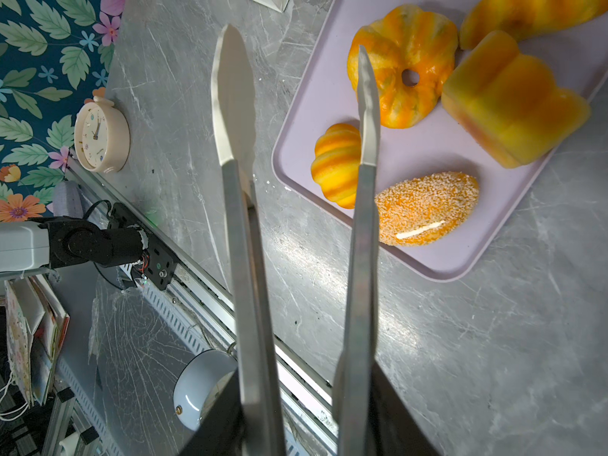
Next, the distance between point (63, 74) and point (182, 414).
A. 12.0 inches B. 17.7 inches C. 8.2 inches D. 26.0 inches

D.

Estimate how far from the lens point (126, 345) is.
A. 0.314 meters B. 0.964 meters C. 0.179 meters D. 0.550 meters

D.

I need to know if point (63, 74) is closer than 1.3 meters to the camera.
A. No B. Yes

B.

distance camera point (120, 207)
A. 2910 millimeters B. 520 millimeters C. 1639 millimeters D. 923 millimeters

B.

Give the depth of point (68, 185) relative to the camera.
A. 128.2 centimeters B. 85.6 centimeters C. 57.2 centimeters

C.

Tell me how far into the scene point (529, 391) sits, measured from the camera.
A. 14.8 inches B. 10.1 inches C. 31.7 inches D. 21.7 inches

B.

